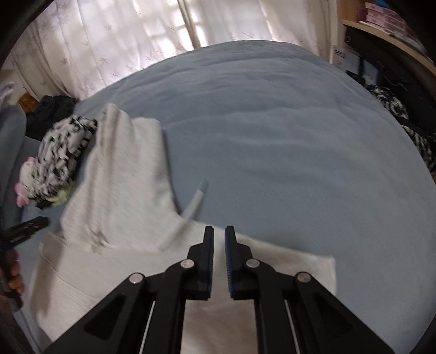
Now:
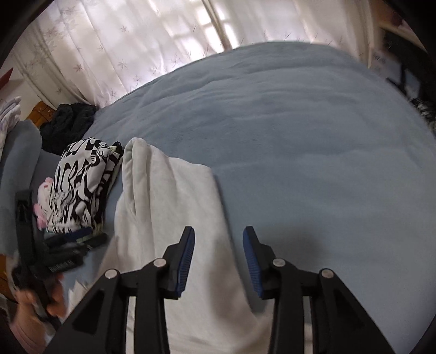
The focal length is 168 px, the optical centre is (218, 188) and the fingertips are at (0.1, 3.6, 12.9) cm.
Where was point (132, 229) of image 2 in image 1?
[99, 171]
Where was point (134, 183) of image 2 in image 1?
[105, 132]
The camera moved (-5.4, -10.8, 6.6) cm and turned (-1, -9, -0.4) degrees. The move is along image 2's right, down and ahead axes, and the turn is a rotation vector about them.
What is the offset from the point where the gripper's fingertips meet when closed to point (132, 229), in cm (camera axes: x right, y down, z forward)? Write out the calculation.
In image 1: (99, 171)
Lens distortion: too large to triangulate
Estimated depth ≈ 24.2 cm
Right of the camera ≈ -14.0 cm
Down from the camera ≈ 6.8 cm
From the fingertips = (right, down, depth) - fingertips = (-14.0, 6.8, 24.2) - (0.1, 3.6, 12.9) = (-14.1, 3.2, 11.3) cm
Between the fingers? no
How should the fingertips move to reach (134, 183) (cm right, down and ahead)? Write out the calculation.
In image 1: (105, 132)
Lens distortion: too large to triangulate
Estimated depth ≈ 22.0 cm
Right of the camera ≈ -12.1 cm
Down from the camera ≈ -0.6 cm
From the fingertips = (right, down, depth) - fingertips = (-12.1, -0.6, 22.0) - (0.1, 3.6, 12.9) = (-12.2, -4.2, 9.1) cm
Between the fingers? no
